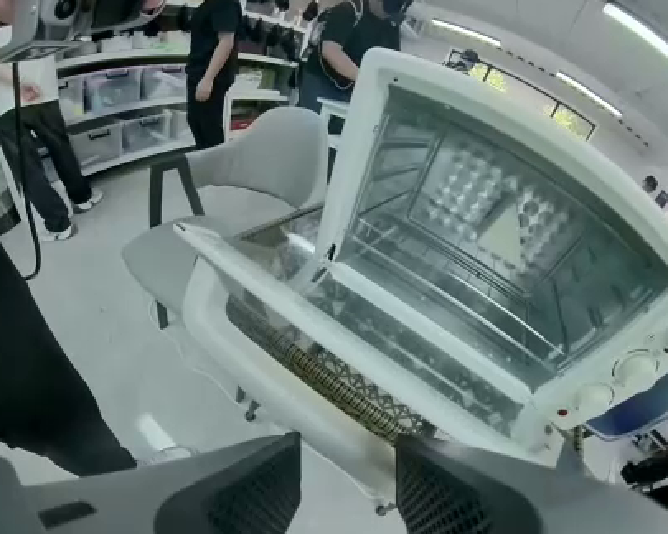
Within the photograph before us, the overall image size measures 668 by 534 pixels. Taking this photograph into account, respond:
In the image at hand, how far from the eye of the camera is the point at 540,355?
0.272 meters

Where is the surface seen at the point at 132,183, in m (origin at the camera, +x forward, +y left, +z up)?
(1.853, 1.717, 0.783)

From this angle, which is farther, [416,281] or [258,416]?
[258,416]

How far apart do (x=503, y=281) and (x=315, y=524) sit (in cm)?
85.9

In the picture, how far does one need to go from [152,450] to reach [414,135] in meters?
1.066

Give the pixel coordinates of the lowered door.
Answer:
(314,338)

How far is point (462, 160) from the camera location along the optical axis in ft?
1.334

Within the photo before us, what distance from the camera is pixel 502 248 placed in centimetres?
35.5

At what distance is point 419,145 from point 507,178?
0.542ft

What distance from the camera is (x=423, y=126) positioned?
1.084 feet

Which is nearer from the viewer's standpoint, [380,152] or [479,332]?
[380,152]

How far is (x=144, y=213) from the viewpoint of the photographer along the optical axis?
1.565m

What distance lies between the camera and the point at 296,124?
27.85 inches

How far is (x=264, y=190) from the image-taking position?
2.686 ft

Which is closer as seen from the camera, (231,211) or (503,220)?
(503,220)

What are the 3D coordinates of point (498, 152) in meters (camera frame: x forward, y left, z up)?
(0.364, -0.269, 0.203)

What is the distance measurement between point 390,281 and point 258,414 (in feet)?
2.370

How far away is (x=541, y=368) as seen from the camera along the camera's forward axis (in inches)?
9.95
